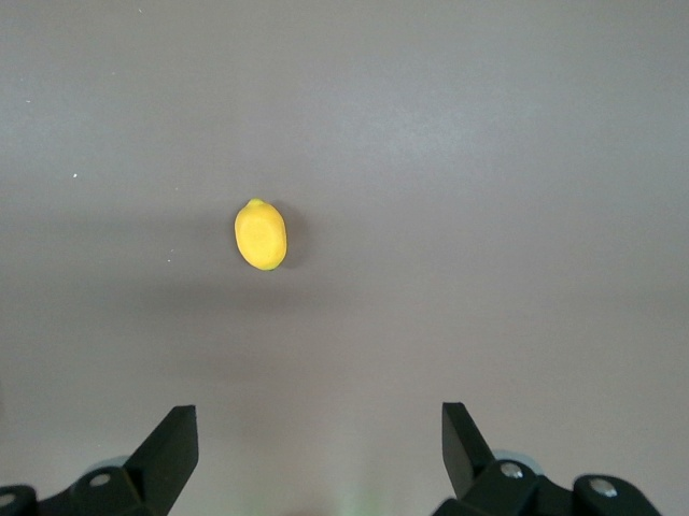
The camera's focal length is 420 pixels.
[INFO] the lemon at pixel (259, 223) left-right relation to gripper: Left
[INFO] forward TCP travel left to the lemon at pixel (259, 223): 0.35m
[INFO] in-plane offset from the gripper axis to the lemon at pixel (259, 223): 0.09m to the left, 0.06m up
